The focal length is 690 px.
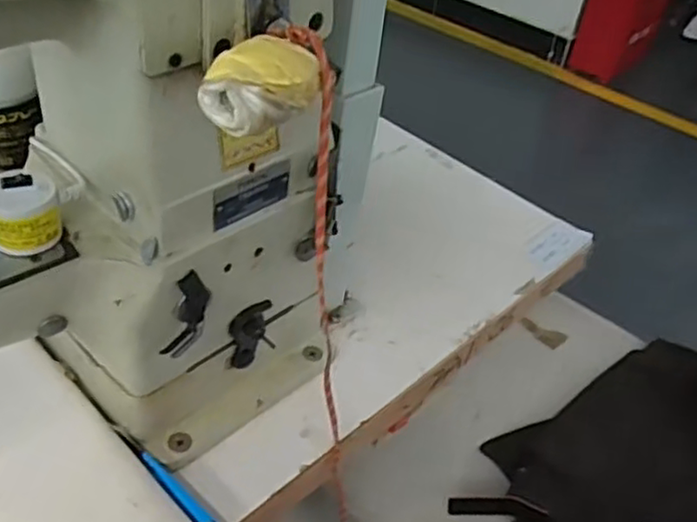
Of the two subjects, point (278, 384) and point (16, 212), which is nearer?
point (16, 212)

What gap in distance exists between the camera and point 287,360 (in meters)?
0.51

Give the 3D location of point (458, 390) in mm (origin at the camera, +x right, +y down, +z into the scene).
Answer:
(128, 151, 804)

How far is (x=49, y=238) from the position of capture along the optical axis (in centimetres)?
35.2

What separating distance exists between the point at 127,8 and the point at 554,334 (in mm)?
725

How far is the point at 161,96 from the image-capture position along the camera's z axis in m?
0.31

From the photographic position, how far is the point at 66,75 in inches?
13.78

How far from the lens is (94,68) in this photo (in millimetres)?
325

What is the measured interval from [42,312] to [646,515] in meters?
0.53

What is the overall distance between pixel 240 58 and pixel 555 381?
0.67 meters

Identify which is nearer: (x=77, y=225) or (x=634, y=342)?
(x=77, y=225)

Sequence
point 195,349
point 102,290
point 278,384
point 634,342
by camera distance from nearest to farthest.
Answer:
point 102,290 → point 195,349 → point 278,384 → point 634,342

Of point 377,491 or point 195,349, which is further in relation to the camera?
point 377,491

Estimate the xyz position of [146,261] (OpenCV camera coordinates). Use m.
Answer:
(-0.107, 0.000, 0.358)

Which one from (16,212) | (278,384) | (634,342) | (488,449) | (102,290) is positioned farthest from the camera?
(634,342)

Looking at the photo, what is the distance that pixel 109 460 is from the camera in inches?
16.37

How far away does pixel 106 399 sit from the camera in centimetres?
44.0

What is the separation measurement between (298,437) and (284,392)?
36 mm

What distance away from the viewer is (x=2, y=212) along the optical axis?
0.33 m

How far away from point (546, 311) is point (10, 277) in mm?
701

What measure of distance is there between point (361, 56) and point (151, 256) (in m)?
0.18

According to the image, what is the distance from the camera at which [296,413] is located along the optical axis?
1.592 feet

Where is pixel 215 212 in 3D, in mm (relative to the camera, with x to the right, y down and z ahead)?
(-73, -26, 373)
